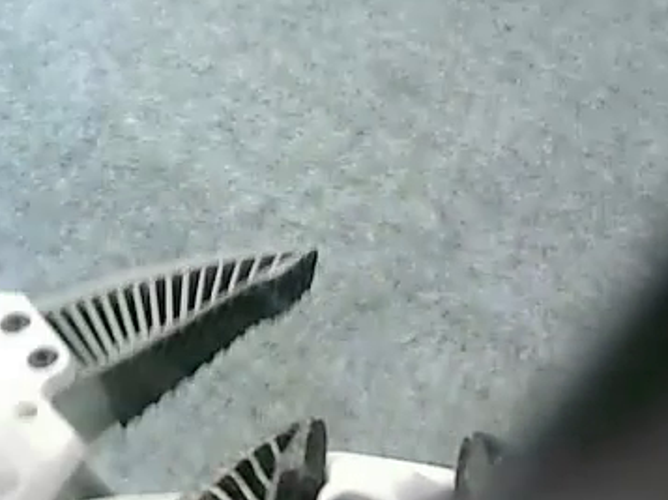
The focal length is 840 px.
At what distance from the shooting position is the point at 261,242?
378 millimetres

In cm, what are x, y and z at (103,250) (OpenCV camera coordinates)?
(-10.0, 0.0, 38.8)

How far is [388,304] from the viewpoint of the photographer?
1.148ft

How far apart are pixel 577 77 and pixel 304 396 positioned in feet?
0.68

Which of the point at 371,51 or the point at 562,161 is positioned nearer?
the point at 562,161

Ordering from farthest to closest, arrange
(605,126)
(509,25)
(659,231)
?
(509,25)
(605,126)
(659,231)

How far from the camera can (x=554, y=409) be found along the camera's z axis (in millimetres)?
312

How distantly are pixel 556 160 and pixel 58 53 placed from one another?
0.27 m

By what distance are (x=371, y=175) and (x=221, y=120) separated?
8.3 cm

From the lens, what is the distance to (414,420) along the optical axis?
1.044 feet

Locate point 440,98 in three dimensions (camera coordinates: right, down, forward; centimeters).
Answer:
(5.2, -7.4, 41.2)

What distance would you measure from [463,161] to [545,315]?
8.9 cm

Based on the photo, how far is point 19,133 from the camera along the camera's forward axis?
17.18 inches

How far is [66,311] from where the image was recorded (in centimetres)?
18.6

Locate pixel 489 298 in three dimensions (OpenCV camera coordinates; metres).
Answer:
(0.064, 0.020, 0.344)

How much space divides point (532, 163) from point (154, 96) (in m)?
0.19

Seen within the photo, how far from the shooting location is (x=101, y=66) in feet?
1.50

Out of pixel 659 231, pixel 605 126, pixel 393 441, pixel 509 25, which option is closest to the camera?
pixel 393 441

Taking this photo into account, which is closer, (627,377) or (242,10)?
(627,377)

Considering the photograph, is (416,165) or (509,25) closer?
(416,165)

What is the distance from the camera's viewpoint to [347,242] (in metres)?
0.37

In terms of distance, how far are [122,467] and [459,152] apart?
197 mm

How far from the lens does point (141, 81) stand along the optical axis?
446mm
